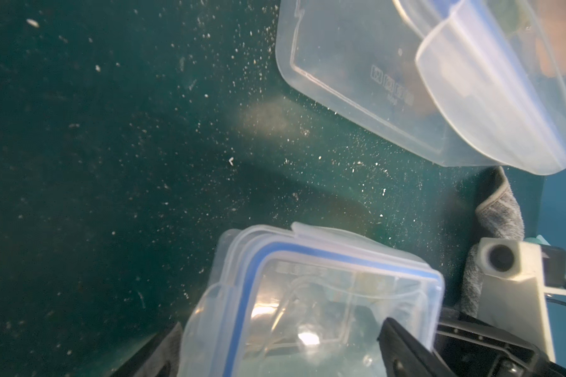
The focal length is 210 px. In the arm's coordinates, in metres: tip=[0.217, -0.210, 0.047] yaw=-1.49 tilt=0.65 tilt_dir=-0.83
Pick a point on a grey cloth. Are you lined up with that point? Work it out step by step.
Grey cloth: at (496, 212)
Where the gripper would land if lowered straight down: (248, 290)
Gap right in the picture ≈ 0.311 m
Gap up in the picture ≈ 0.026 m
Picture right, in the arm's axes = (cos(yaw), sin(yaw)) = (cos(-1.49), sin(-1.49)) = (0.081, -0.997)
Picture up, in the arm's axes = (-sin(yaw), cos(yaw)) = (0.997, 0.081)
Move = gap right × picture right + gap up × picture up = 0.311 × (0.081, -0.997) + 0.026 × (0.997, 0.081) = (0.051, -0.308) m
Target = tip + move = (0.217, -0.210) + (0.051, -0.308) = (0.268, -0.518) m
Length of the move = √(0.051² + (-0.308)²) = 0.312 m
Lined up (within 0.02 m)? 0.312 ≥ 0.02, so no
